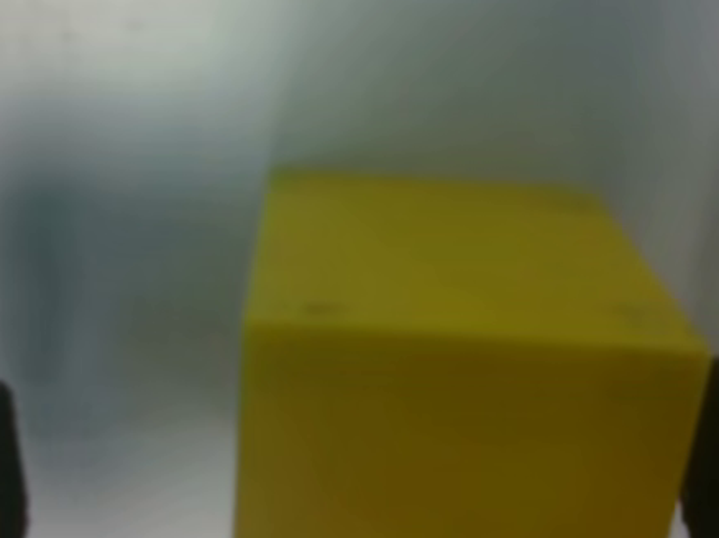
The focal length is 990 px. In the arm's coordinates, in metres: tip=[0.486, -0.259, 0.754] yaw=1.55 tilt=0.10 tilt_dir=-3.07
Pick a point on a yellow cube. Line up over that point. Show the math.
Yellow cube: pixel (463, 364)
Where the gripper would land: (342, 427)
Gap right in the image ≈ 0.011 m
Gap up in the image ≈ 0.017 m
Image right, in the arm's axes = (cos(yaw), sin(yaw)) = (cos(1.55), sin(1.55)) = (0.021, 1.000)
Image up, in the arm's axes = (-sin(yaw), cos(yaw)) = (-1.000, 0.021)
Move = gap right × image right + gap up × image up = 0.011 × (0.021, 1.000) + 0.017 × (-1.000, 0.021) = (-0.017, 0.011) m
Target = tip + move = (0.486, -0.259) + (-0.017, 0.011) = (0.469, -0.248) m
Distance to move = √((-0.017)² + 0.011²) = 0.02025 m
Already lined up (within 0.02 m)? 0.02025 ≥ 0.02, so no
